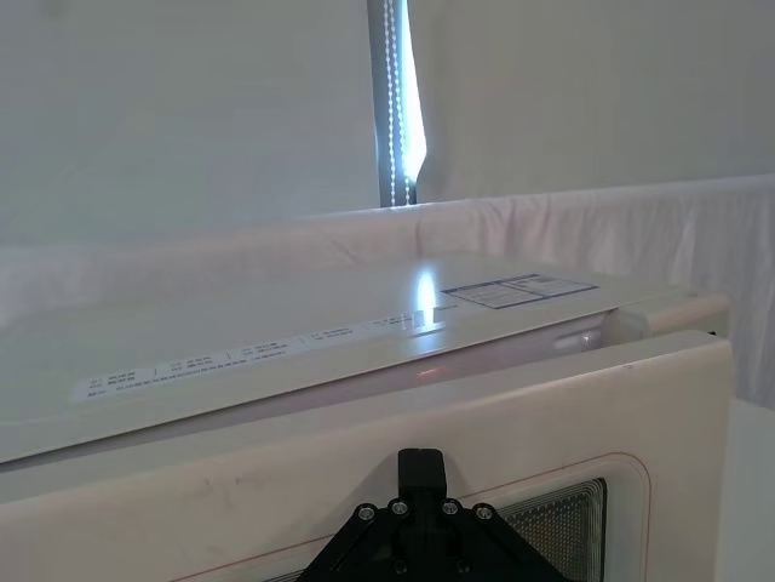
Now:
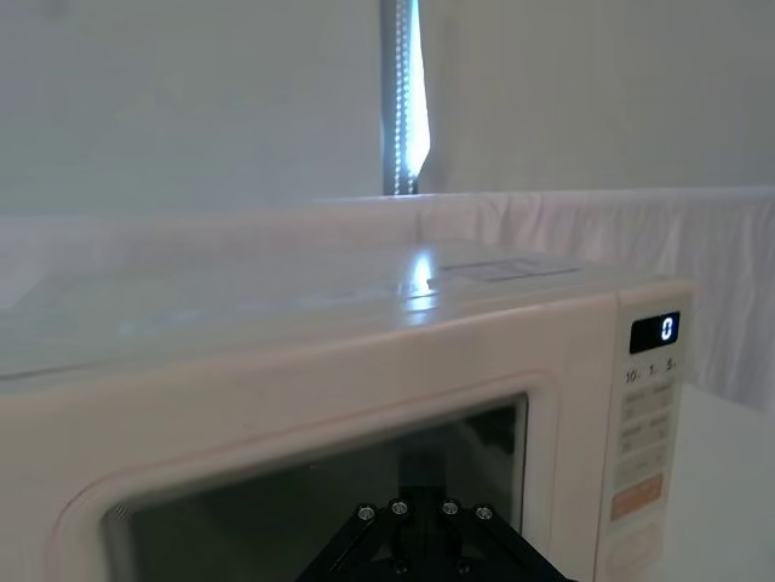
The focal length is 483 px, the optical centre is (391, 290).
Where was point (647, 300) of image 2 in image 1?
[681, 322]
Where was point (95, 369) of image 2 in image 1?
[23, 467]
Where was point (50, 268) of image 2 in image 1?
[21, 308]
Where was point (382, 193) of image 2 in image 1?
[379, 204]
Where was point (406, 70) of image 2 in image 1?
[397, 75]
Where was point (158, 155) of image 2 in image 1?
[141, 176]
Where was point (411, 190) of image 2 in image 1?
[408, 198]
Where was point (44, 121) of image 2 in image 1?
[18, 147]
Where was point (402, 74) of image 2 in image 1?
[393, 79]
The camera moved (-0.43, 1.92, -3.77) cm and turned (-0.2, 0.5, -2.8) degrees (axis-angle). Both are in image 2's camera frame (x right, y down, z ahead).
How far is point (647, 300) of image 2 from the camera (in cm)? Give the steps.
In image 1: (681, 322)
Lens distortion: small
Corrected for the turn = (681, 322) rotated by (0.2, -0.5, 2.8) degrees = (673, 334)
Parallax in y = 334 - 300 = 34 px
Pixels from centre = 334 - 290 = 44 px
Depth = (focal length × move down - pixels from centre × move ahead) / parallax = (483 × 1.92 - 44 × (-3.77)) / 34 = (927.36 - (-165.88)) / 34 = 1093.24 / 34 = 32.2 cm
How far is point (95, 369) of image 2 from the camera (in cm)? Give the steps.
In image 1: (23, 467)
Lens distortion: small
Corrected for the turn = (23, 467) rotated by (0.2, -0.5, 2.8) degrees = (9, 448)
Parallax in x = 9 - 95 = -86 px
Pixels from centre = 9 - 391 = -382 px
Depth = (focal length × move right - pixels from centre × move ahead) / parallax = (483 × (-0.43) - (-382) × (-3.77)) / (-86) = (-207.69 - 1440.14) / (-86) = -1647.83 / (-86) = 19.2 cm
